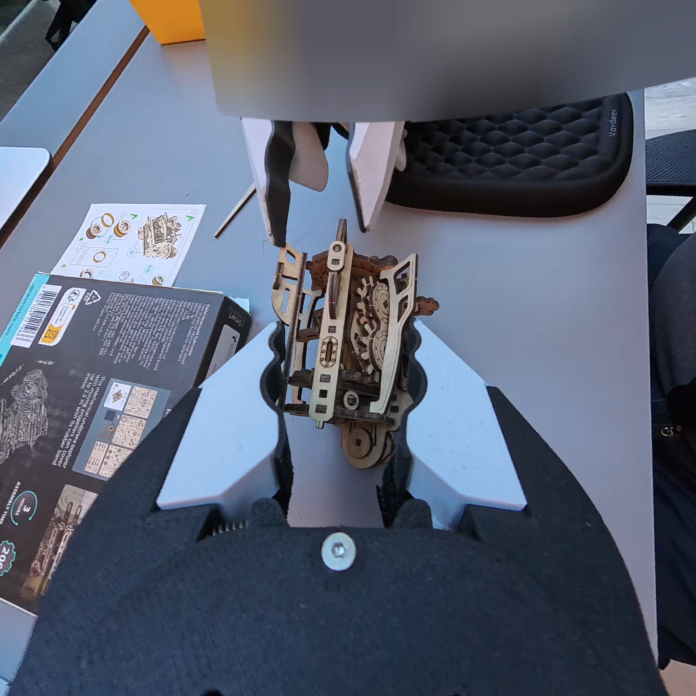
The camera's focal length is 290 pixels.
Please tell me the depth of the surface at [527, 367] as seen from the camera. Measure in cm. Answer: About 17.6 cm
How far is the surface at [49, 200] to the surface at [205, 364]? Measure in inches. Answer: About 13.4 in
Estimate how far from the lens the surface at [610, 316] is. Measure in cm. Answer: About 17.6 cm
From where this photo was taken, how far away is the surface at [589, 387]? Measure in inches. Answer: About 6.5 in
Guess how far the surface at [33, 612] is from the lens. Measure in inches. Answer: About 5.8 in
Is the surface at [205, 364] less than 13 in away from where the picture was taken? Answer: Yes
